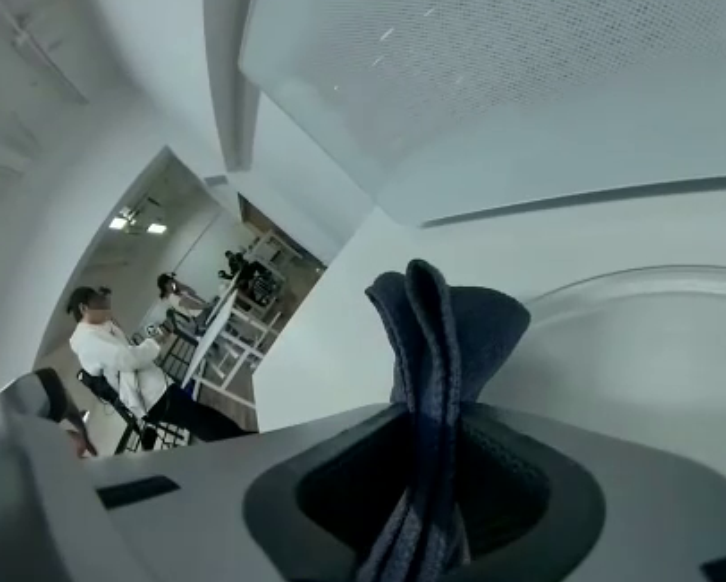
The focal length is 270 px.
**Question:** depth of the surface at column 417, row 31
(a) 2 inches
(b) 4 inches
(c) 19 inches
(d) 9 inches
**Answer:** b

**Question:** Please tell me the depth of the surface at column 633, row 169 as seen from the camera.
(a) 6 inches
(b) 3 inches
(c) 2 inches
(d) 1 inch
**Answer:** b

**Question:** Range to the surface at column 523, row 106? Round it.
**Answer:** 4 inches

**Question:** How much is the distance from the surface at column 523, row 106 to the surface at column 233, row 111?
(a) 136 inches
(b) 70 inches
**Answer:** b

